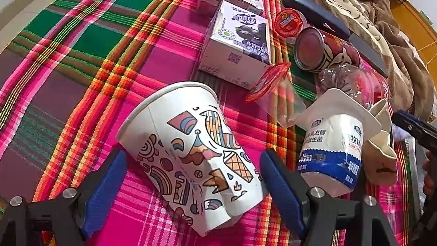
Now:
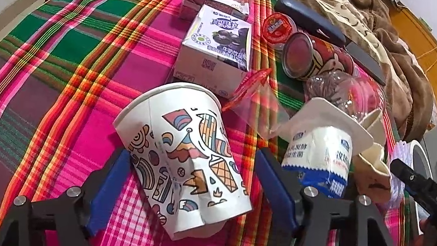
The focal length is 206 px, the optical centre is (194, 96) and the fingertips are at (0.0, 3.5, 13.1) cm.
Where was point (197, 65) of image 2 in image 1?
[224, 59]
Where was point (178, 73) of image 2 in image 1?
[204, 67]
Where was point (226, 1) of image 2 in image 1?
out of view
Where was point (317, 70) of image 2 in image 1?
[328, 63]
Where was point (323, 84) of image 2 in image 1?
[335, 77]
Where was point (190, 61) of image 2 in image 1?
[217, 55]
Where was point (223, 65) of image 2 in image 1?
[248, 58]
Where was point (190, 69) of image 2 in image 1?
[217, 62]
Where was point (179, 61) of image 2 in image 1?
[207, 55]
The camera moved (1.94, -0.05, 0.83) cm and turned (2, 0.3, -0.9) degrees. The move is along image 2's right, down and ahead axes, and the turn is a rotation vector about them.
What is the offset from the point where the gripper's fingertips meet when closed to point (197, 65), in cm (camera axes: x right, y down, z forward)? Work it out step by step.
Match in image 1: (224, 59)
Lens distortion: small
With the camera's turn undone = (224, 59) rotated by (-2, -0.3, 0.9) degrees = (223, 67)
Disparity in x = 223 − 197 = 26 px
Pixels from centre = 223 − 194 = 29 px
Depth = (focal length × move right − pixels from centre × move ahead) ÷ disparity = (206 × 1.94 − 29 × 0.83) ÷ 26 = (399.64 − 24.07) ÷ 26 = 375.57 ÷ 26 = 14.4 cm
Right of the camera = (x − centre x) × depth ÷ focal length = (197 − 194) × 14.4 ÷ 206 = 0.2 cm
Down from the camera = (y − centre y) × depth ÷ focal length = (65 − 96) × 14.4 ÷ 206 = -2.2 cm
Offset = (right, down, depth) − fingertips = (0.2, -2.2, 14.4) − (0.0, 3.5, 13.1) = (0.2, -5.7, 1.3) cm
Between the fingers? no
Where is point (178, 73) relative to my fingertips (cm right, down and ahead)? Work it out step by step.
Match in image 1: (204, 67)
Lens distortion: small
With the camera's turn undone = (204, 67) rotated by (-2, -0.3, 0.9) degrees = (203, 74)
Disparity in x = 203 − 178 = 25 px
Pixels from centre = 203 − 194 = 9 px
Depth = (focal length × move right − pixels from centre × move ahead) ÷ disparity = (206 × 1.94 − 9 × 0.83) ÷ 25 = (399.64 − 7.47) ÷ 25 = 392.17 ÷ 25 = 15.7 cm
Right of the camera = (x − centre x) × depth ÷ focal length = (178 − 194) × 15.7 ÷ 206 = -1.2 cm
Down from the camera = (y − centre y) × depth ÷ focal length = (73 − 96) × 15.7 ÷ 206 = -1.8 cm
Offset = (right, down, depth) − fingertips = (-1.2, -1.8, 15.7) − (0.0, 3.5, 13.1) = (-1.2, -5.3, 2.6) cm
Between the fingers? no
